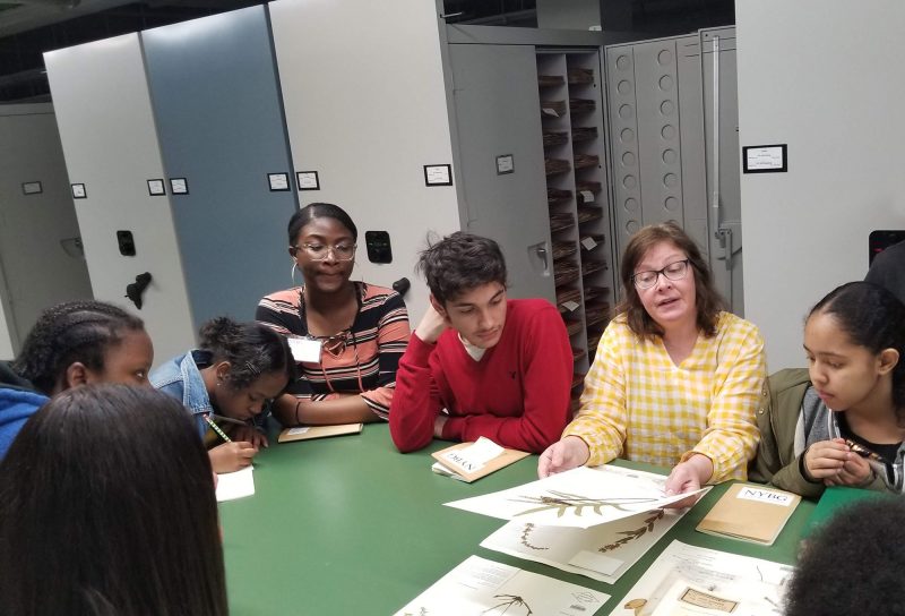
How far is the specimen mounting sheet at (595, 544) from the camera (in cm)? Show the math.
Opposite edges: (479, 544), (672, 527)
Actual size ≈ 34.9 cm
Size in pixels = √((672 − 479)² + (544 − 527)²) = 194 px
Focal length ≈ 710 px
Depth = focal length × actual size / size in pixels = 710 × 34.9 / 194 = 127.7 cm
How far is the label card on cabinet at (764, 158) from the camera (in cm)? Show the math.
Opposite edges: (741, 159), (787, 158)
Actual size ≈ 15.7 cm
Size in pixels = √((787 − 741)² + (159 − 158)²) = 46 px
Depth = focal length × actual size / size in pixels = 710 × 15.7 / 46 = 242.3 cm
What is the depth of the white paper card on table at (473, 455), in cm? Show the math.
Opposite edges: (447, 466), (500, 446)
Actual size ≈ 13.5 cm
Size in pixels = √((500 − 447)² + (466 − 446)²) = 57 px
Depth = focal length × actual size / size in pixels = 710 × 13.5 / 57 = 168.2 cm
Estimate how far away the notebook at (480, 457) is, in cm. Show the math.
Opposite edges: (432, 468), (529, 453)
Actual size ≈ 23.0 cm
Size in pixels = √((529 − 432)² + (468 − 453)²) = 98 px
Depth = focal length × actual size / size in pixels = 710 × 23.0 / 98 = 166.6 cm
